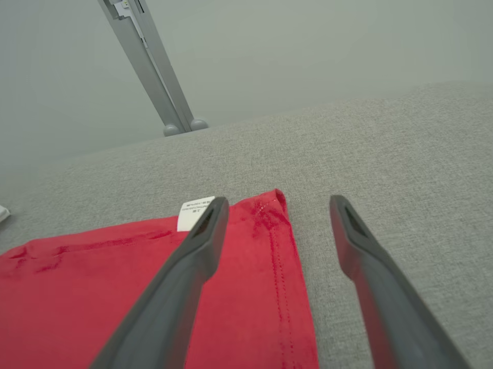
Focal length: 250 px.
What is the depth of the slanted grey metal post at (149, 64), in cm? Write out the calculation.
True span ~ 7.7 cm
Edges: (135, 72), (167, 56)
Span in pixels = sqrt((167 - 135)**2 + (72 - 56)**2) = 36 px
Depth = focal length * true span / span in pixels = 250 * 7.7 / 36 = 53.5 cm
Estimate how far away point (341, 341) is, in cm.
12.9
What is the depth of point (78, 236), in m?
0.196
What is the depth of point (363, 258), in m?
0.077
